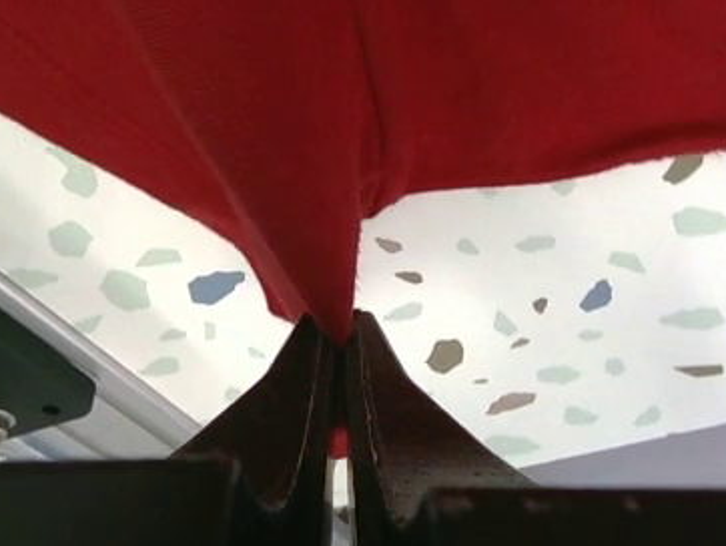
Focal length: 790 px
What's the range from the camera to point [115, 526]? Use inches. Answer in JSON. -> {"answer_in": 1.3}
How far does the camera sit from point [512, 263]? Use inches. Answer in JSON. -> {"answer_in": 9.3}
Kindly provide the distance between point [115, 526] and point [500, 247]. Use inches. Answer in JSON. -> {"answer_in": 8.1}
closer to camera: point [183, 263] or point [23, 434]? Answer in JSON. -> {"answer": "point [183, 263]"}
